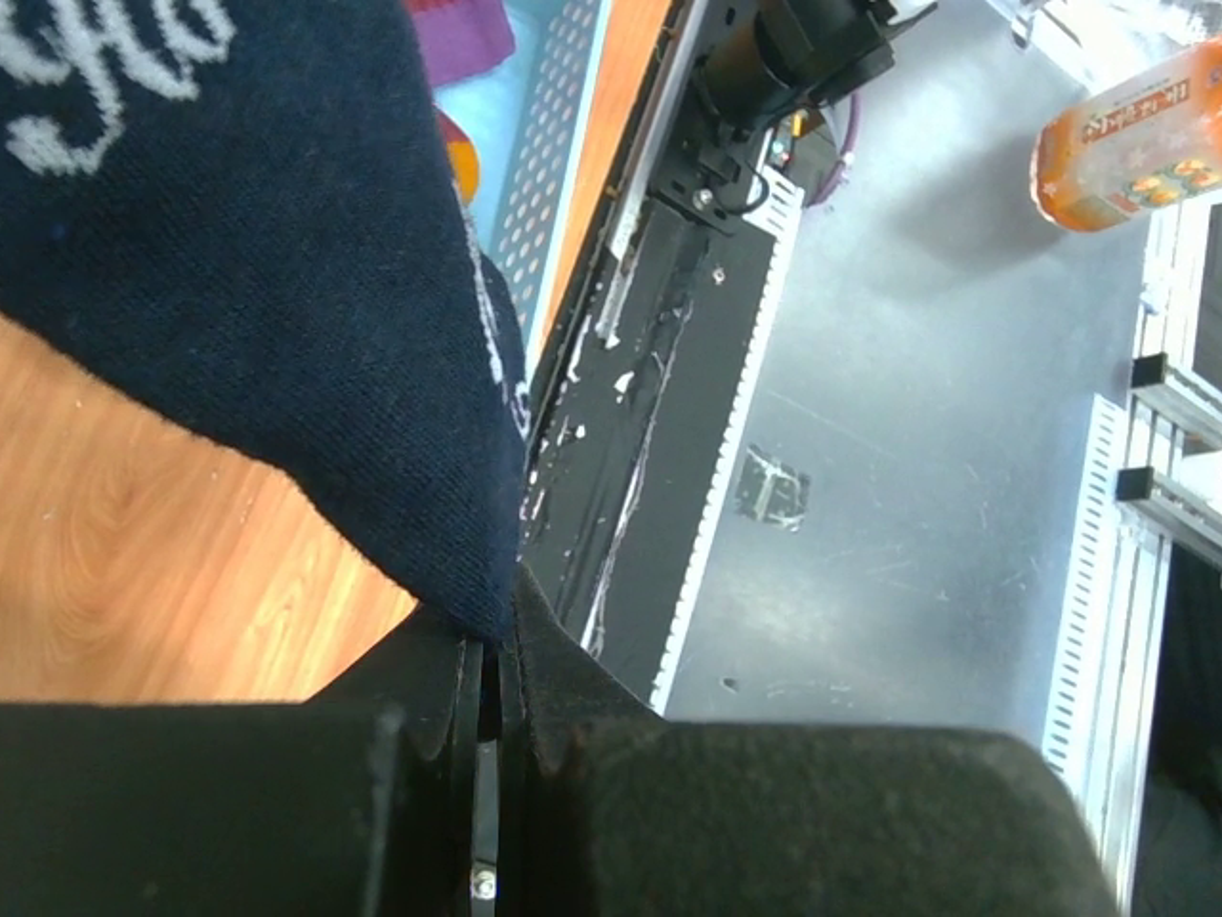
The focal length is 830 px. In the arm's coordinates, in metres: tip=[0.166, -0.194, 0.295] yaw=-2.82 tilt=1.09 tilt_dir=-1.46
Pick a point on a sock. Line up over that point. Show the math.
Sock: at (159, 163)
Spot straight below the gripper: (279, 595)
Error right in the image ≈ -0.057 m
Error up in the image ≈ 0.028 m
Image right, in the arm's axes = (cos(yaw), sin(yaw)) = (cos(-2.82), sin(-2.82)) = (-0.949, -0.316)
Image up, in the arm's axes = (-sin(yaw), cos(yaw)) = (0.316, -0.949)
Move = error right * image right + error up * image up = -0.057 * (-0.949, -0.316) + 0.028 * (0.316, -0.949) = (0.063, -0.009) m
Goal = tip + move = (0.166, -0.194) + (0.063, -0.009) = (0.229, -0.203) m
Length of the move = sqrt(0.063^2 + (-0.009)^2) = 0.064 m
Lined up before moving (within 0.02 m)? 0.064 >= 0.02, so no
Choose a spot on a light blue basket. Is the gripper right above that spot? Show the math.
Light blue basket: at (520, 106)
Spot straight below the gripper: (279, 595)
Error right in the image ≈ 0.121 m
Error up in the image ≈ 0.295 m
Image right, in the arm's axes = (cos(yaw), sin(yaw)) = (cos(-2.82), sin(-2.82)) = (-0.949, -0.316)
Image up, in the arm's axes = (-sin(yaw), cos(yaw)) = (0.316, -0.949)
Move = error right * image right + error up * image up = 0.121 * (-0.949, -0.316) + 0.295 * (0.316, -0.949) = (-0.022, -0.318) m
Goal = tip + move = (0.166, -0.194) + (-0.022, -0.318) = (0.144, -0.512) m
Length of the move = sqrt((-0.022)^2 + (-0.318)^2) = 0.319 m
Lined up (within 0.02 m)? 0.319 >= 0.02, so no
